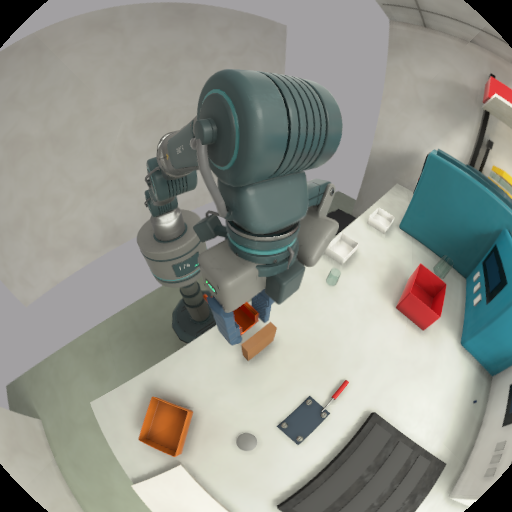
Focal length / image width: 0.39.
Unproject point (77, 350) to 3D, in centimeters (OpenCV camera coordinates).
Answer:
(-181.2, 95.9, 126.9)

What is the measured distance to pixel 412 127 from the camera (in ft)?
4.760

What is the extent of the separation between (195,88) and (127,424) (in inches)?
118.54

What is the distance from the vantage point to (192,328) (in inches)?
55.79

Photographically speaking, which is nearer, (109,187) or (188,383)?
(188,383)

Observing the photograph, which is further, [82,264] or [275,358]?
[82,264]

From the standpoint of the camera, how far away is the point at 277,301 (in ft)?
0.604

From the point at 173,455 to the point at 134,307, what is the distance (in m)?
1.706

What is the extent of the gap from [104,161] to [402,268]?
289.2 cm

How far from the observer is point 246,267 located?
0.518 ft

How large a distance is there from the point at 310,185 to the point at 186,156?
0.445ft

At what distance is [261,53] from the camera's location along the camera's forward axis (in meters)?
1.853

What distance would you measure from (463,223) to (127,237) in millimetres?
3521

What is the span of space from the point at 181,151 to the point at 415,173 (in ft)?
8.846

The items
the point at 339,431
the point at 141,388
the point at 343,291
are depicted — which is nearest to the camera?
the point at 339,431

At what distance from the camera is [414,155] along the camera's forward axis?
162.3 centimetres

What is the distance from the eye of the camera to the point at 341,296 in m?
0.811

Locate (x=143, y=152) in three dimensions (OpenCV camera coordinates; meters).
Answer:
(-1.354, -1.245, 1.899)

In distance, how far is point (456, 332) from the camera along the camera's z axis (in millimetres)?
609

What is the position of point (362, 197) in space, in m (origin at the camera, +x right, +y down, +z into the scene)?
(1.548, -0.850, 2.519)

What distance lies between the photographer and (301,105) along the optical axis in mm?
79

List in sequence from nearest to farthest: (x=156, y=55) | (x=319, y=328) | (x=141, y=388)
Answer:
(x=141, y=388) < (x=319, y=328) < (x=156, y=55)

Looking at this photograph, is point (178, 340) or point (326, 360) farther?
point (178, 340)
